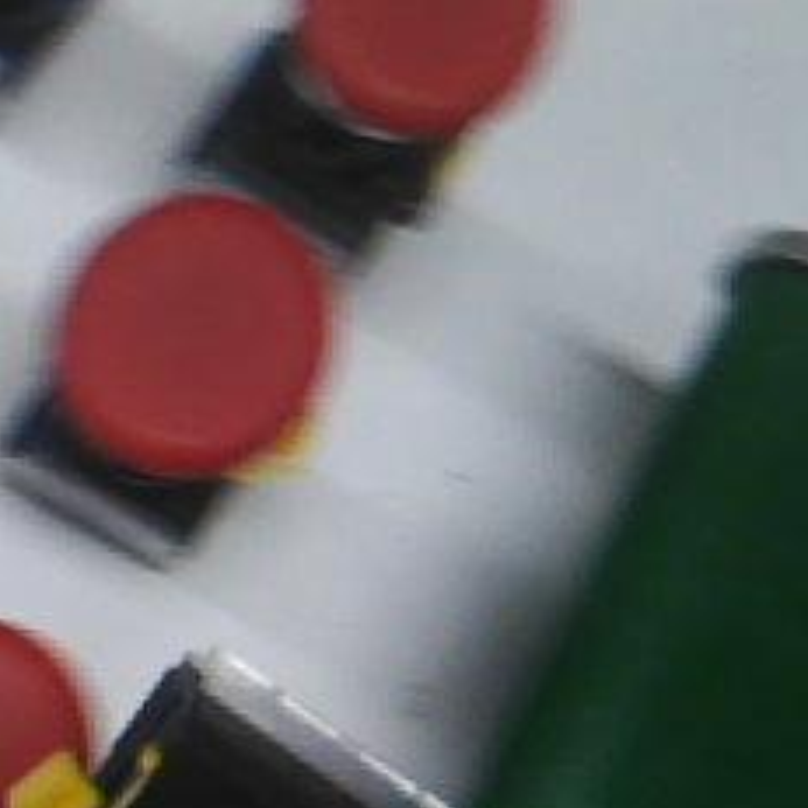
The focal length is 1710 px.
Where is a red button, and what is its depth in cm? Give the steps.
Location: (194, 337)
Edges: (150, 474), (236, 197)
Size in pixels = √((236 - 150)² + (474 - 197)²) = 290 px
Actual size ≈ 3.9 cm
Depth = focal length × actual size / size in pixels = 1710 × 3.9 / 290 = 23.0 cm
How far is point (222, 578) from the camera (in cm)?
29.7
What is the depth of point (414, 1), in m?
0.23
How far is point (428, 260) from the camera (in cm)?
31.1
